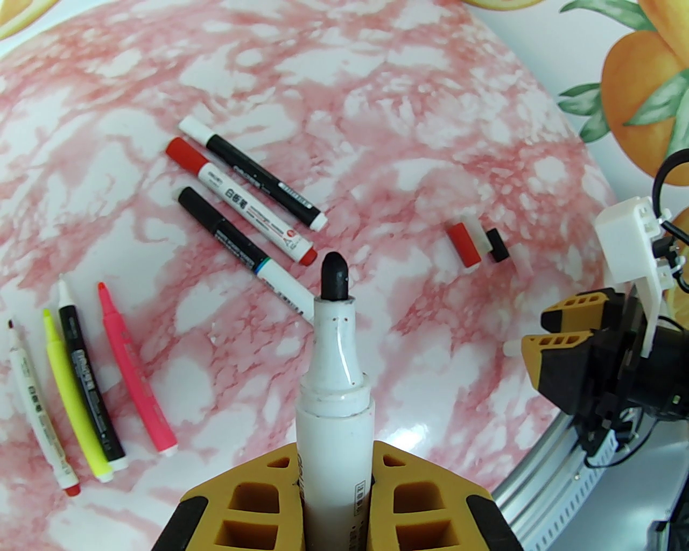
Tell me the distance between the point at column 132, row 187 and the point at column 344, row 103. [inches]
around 8.2 inches

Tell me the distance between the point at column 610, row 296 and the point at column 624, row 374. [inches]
around 3.4 inches

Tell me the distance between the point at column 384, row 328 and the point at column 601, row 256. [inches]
around 14.1 inches

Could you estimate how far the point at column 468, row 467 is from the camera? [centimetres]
around 25.4 centimetres

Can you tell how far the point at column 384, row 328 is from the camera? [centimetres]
around 26.7 centimetres

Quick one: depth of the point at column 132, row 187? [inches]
around 9.4 inches

